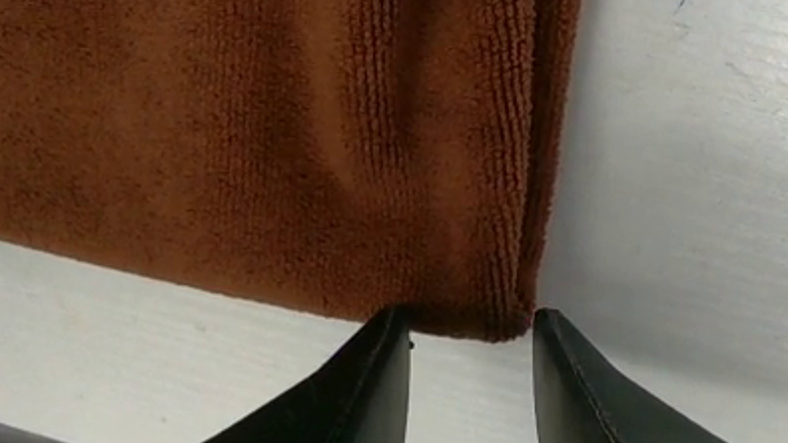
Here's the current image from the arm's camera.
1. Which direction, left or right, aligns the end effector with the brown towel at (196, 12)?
Left.
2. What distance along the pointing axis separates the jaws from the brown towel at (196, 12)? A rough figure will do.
3 centimeters.
